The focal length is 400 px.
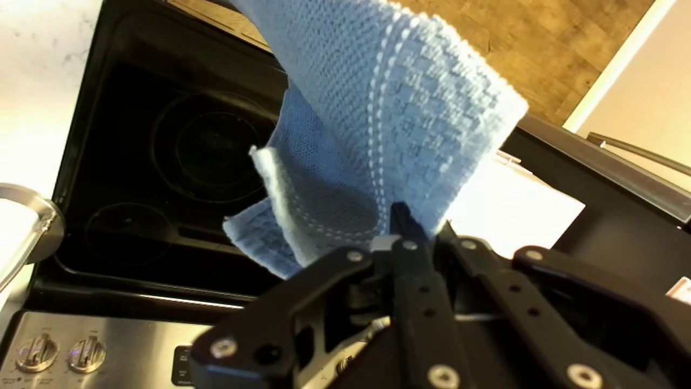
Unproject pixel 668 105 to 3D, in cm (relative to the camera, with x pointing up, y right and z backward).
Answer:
(40.0, 142.5, -176.4)

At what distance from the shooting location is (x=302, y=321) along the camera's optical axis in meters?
0.100

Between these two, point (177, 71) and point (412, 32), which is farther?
point (177, 71)

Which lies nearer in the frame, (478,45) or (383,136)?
(383,136)

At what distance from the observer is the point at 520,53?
69.40 inches

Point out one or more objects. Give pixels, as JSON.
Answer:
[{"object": "towel", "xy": [334, 108]}]

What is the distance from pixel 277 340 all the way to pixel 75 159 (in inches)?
29.21

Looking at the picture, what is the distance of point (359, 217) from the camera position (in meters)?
0.184

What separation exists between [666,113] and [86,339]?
2.234 meters

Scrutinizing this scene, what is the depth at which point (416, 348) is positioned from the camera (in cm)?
7.8

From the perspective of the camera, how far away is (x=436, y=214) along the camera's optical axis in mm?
147

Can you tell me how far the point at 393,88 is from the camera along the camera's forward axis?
155 millimetres

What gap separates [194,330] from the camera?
2.494 feet

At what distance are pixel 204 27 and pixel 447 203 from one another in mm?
628

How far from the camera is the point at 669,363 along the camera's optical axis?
0.087 meters

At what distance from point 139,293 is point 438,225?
829 millimetres

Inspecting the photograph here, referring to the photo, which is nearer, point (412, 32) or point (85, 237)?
point (412, 32)

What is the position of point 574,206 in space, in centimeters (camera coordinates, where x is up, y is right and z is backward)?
(-3.4, 67.2, -118.0)
